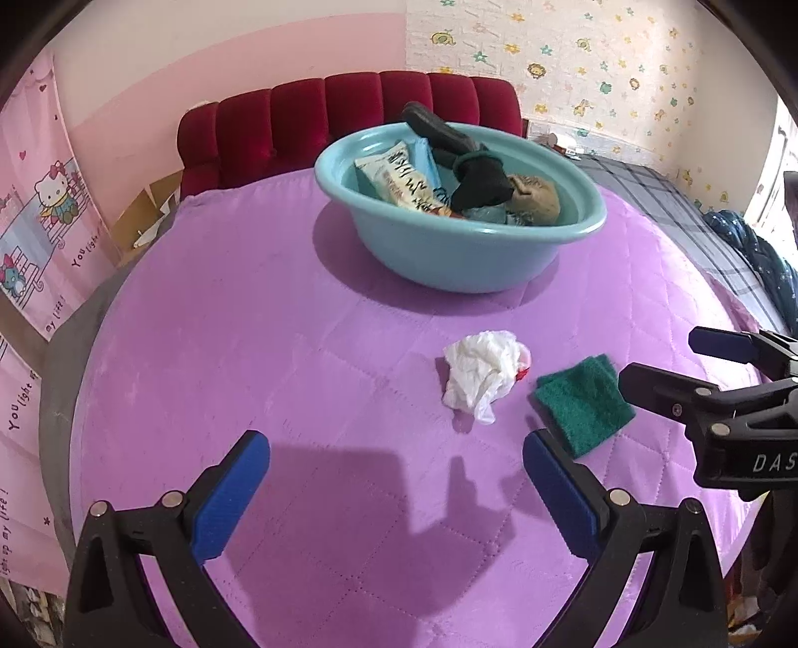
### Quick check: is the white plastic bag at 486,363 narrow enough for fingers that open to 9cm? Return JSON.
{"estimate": true}

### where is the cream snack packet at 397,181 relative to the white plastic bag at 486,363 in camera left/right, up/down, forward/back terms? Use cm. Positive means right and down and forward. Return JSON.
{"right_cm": -5.3, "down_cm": -16.0, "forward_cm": 6.9}

